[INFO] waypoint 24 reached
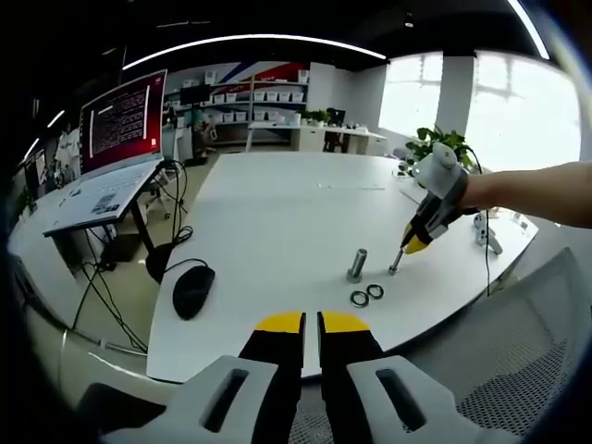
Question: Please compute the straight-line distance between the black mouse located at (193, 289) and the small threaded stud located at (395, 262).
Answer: 0.4 m.

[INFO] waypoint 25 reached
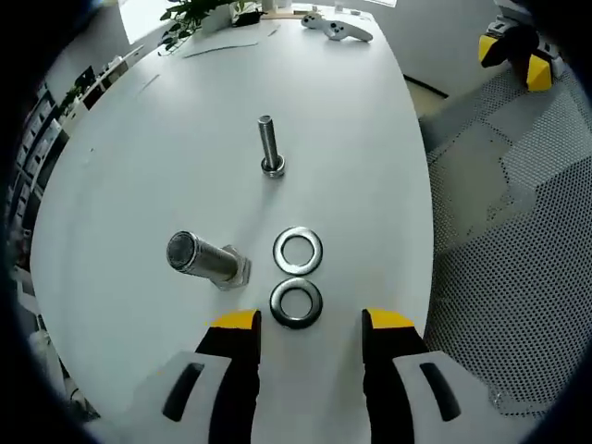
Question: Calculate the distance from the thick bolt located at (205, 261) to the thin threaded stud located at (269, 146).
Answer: 0.1 m.

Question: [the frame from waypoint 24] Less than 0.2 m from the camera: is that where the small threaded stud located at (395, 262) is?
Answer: No.

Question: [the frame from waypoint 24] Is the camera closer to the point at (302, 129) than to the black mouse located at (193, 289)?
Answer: No.

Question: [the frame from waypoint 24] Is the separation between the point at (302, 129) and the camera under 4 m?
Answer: Yes.

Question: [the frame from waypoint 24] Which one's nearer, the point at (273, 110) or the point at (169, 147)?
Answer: The point at (169, 147).

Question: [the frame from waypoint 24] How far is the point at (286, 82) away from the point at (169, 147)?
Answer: 4.3 m.

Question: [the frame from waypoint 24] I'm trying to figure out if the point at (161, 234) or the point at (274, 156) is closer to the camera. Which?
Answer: The point at (274, 156).

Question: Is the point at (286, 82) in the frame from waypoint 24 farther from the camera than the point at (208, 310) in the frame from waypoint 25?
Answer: Yes.

